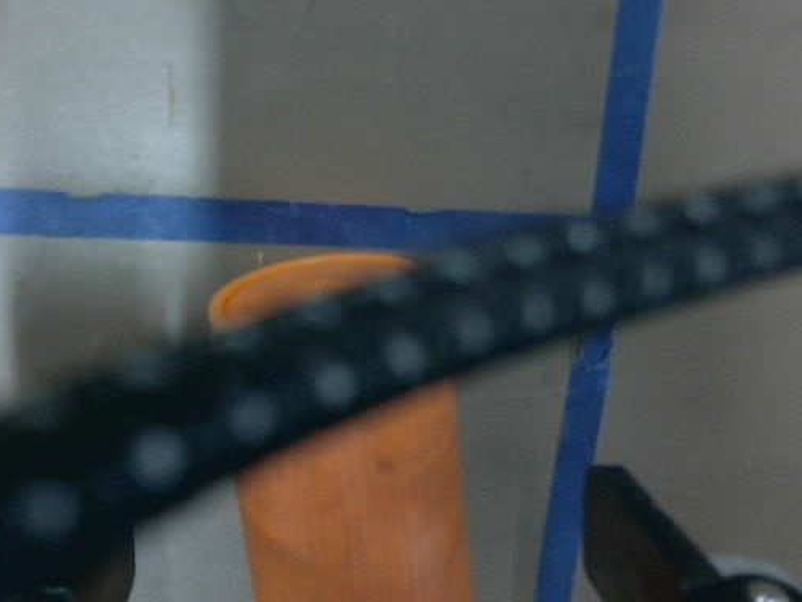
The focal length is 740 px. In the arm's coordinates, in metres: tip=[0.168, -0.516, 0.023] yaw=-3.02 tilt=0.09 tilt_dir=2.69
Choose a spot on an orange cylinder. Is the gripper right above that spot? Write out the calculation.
Orange cylinder: at (354, 460)
Going straight down, the gripper lands at: (351, 486)
Error right in the picture ≈ -0.001 m
Error up in the picture ≈ 0.012 m
Picture right, in the arm's axes = (cos(yaw), sin(yaw)) = (cos(-3.02), sin(-3.02)) = (-0.993, -0.121)
Picture up, in the arm's axes = (-sin(yaw), cos(yaw)) = (0.121, -0.993)
Move = error right × picture right + error up × picture up = -0.001 × (-0.993, -0.121) + 0.012 × (0.121, -0.993) = (0.002, -0.012) m
Goal = tip + move = (0.168, -0.516) + (0.002, -0.012) = (0.170, -0.528) m
Distance to move = √(0.002² + (-0.012)²) = 0.012 m
Lined up (within 0.02 m)? 0.012 < 0.02, so yes
